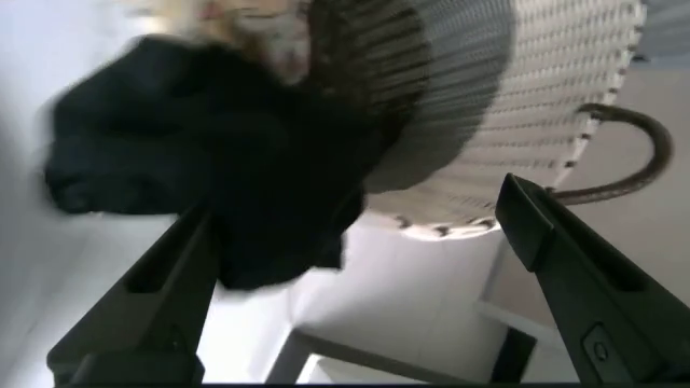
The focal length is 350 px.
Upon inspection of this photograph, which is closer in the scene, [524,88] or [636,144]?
[524,88]

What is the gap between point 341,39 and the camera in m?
0.640

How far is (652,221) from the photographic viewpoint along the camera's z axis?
0.812 m

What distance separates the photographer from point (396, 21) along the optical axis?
60.0 centimetres

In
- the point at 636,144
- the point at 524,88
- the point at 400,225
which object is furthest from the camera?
the point at 636,144

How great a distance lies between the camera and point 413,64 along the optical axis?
62.6 cm

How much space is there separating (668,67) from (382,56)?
0.822m

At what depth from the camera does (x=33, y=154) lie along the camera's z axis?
474 millimetres

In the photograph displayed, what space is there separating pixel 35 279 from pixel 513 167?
0.650 m

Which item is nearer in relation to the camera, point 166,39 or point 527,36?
point 166,39

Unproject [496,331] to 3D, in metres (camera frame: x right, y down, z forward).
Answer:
(0.486, 0.436, 1.106)

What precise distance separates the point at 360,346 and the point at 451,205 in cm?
61.5

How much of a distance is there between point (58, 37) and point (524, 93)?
62.5 cm

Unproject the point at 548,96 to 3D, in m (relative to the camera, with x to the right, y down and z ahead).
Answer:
(0.241, -0.116, 0.409)

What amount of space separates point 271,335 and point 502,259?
70.0 cm

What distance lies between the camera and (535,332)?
2.945 feet

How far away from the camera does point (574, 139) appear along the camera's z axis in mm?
338

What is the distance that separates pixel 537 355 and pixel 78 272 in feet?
3.813

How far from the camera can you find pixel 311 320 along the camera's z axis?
750 millimetres

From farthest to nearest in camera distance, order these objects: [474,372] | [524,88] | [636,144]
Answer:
1. [474,372]
2. [636,144]
3. [524,88]

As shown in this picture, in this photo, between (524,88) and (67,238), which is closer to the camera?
(524,88)

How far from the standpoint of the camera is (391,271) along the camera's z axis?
84.3 centimetres

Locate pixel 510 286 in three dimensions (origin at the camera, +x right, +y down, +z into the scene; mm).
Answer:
(472, 259, 984)
